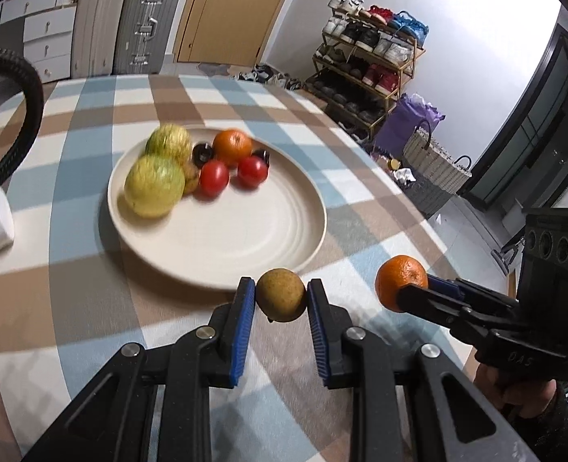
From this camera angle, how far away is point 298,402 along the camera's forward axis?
158mm

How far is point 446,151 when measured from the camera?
1506 millimetres

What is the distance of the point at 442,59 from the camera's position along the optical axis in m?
1.237

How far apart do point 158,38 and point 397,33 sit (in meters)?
1.624

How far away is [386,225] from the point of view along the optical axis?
359mm

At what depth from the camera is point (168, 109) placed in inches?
13.50

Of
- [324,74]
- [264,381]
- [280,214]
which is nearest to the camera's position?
[264,381]

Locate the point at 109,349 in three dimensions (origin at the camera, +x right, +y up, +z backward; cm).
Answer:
(-12.2, -8.5, -13.0)

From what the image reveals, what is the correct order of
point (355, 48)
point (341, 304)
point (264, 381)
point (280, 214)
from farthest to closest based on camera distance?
point (355, 48)
point (280, 214)
point (341, 304)
point (264, 381)

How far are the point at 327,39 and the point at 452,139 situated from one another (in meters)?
1.328

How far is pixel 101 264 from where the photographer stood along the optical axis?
165 millimetres

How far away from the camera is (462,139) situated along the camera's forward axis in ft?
4.561

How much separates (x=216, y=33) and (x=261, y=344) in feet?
8.948

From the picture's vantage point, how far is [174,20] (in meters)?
1.511

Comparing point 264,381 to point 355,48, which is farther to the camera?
point 355,48

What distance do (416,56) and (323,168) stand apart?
5.550 feet

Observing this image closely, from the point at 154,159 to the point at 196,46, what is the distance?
2.568 m

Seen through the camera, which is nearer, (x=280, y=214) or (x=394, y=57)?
(x=280, y=214)

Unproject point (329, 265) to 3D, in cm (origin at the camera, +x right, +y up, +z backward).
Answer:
(4.8, -3.6, -26.1)

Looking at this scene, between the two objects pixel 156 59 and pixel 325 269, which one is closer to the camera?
pixel 325 269

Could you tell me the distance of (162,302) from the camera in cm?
17.1

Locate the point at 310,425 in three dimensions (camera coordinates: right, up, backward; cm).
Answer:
(2.0, -14.8, -14.7)

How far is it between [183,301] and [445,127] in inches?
77.64
